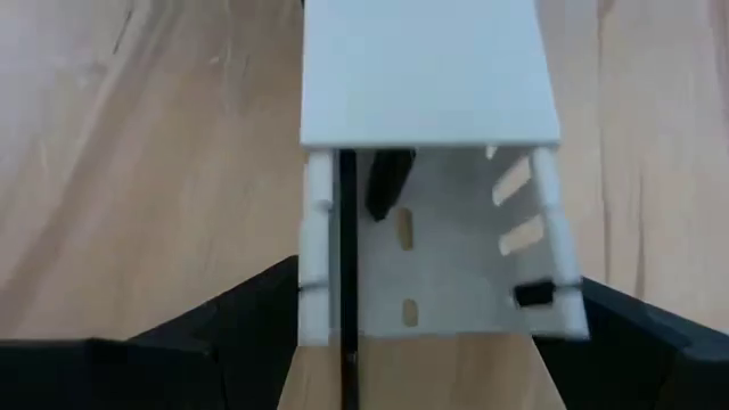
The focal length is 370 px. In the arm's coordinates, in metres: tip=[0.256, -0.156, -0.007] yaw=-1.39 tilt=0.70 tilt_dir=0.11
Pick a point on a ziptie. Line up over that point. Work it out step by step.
Ziptie: pixel (345, 246)
Where the gripper would land: (401, 274)
Gap right in the picture ~ -0.016 m
Gap up in the picture ~ 0.006 m
Picture right, in the arm's axes = (cos(yaw), sin(yaw)) = (cos(-1.39), sin(-1.39)) = (0.180, -0.984)
Picture up, in the arm's axes = (-sin(yaw), cos(yaw)) = (0.984, 0.180)
Move = gap right * picture right + gap up * picture up = -0.016 * (0.180, -0.984) + 0.006 * (0.984, 0.180) = (0.003, 0.017) m
New position = tip + move = (0.256, -0.156) + (0.003, 0.017) = (0.259, -0.139) m
Distance to move = sqrt(0.003**2 + 0.017**2) = 0.017 m
Lined up already (within 0.02 m)? 0.017 < 0.02, so yes
